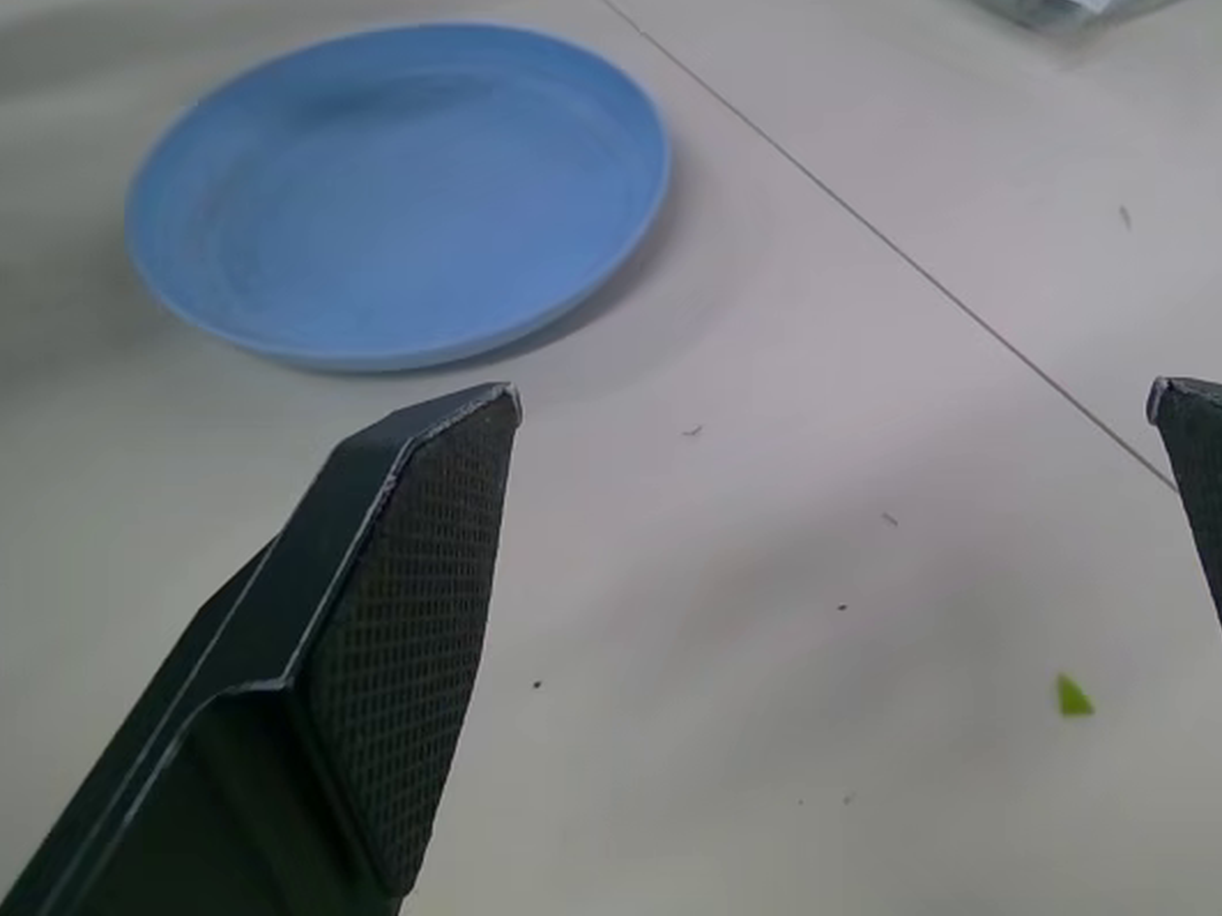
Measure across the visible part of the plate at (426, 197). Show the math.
Physical span ≈ 19.6 cm
Opposite edges: (130, 197), (661, 197)
Span in pixels = 661 − 130 = 531 px
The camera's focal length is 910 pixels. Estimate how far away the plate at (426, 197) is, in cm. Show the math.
Distance = focal length × physical span ÷ span in pixels = 910 × 19.6 ÷ 531 = 33.6 cm
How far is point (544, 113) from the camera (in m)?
0.386
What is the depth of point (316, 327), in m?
0.303
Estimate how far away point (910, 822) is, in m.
0.209
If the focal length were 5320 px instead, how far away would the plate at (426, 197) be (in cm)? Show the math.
Distance = focal length × physical span ÷ span in pixels = 5320 × 19.6 ÷ 531 = 196.4 cm
